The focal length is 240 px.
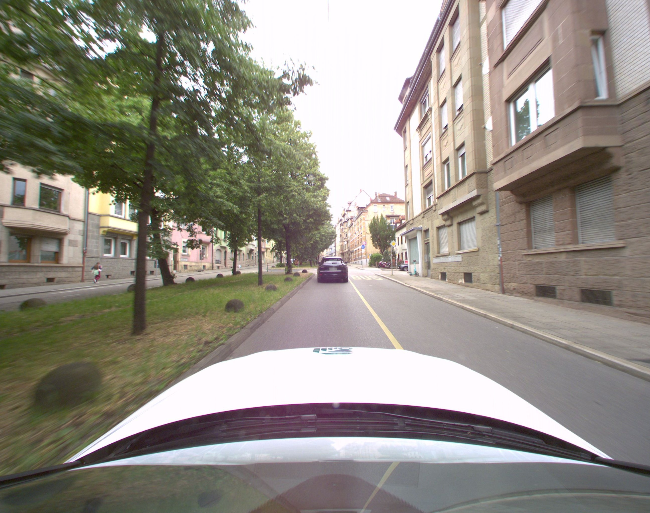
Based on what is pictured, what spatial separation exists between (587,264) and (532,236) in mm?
2111

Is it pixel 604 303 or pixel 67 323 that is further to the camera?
pixel 604 303

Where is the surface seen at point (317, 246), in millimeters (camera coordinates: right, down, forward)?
(-1841, -1286, 37513)

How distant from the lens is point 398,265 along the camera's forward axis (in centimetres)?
3779

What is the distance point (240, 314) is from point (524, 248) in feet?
30.6

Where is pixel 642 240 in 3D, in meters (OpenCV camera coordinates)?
(6.60, -0.30, 5.14)

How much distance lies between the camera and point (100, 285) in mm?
17171

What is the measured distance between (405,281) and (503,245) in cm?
648

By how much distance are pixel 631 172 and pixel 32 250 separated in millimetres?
30997

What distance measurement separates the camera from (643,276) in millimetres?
5136

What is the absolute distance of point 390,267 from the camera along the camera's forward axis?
37.3m

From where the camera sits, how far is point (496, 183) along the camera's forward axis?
8.44 metres

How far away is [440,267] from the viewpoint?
15.1 m

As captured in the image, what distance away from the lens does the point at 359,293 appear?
34.1 ft

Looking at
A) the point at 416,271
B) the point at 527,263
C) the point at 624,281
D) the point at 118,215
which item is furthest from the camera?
the point at 118,215

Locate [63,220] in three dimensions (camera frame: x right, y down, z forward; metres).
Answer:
(-17.50, -2.27, 16.02)

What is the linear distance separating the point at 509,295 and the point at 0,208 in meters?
25.5

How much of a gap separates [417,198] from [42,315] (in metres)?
19.7

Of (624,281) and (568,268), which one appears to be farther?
(568,268)

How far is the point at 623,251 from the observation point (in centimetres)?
551

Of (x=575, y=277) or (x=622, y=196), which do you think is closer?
(x=622, y=196)

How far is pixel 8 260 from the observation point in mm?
13777

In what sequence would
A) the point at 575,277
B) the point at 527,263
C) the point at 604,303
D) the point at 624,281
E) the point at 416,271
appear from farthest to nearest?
the point at 416,271 → the point at 527,263 → the point at 575,277 → the point at 604,303 → the point at 624,281
